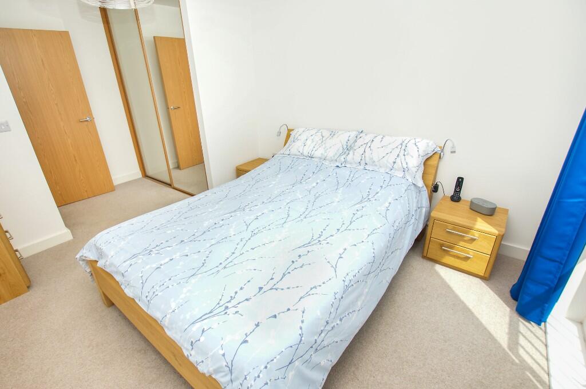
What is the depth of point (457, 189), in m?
2.133
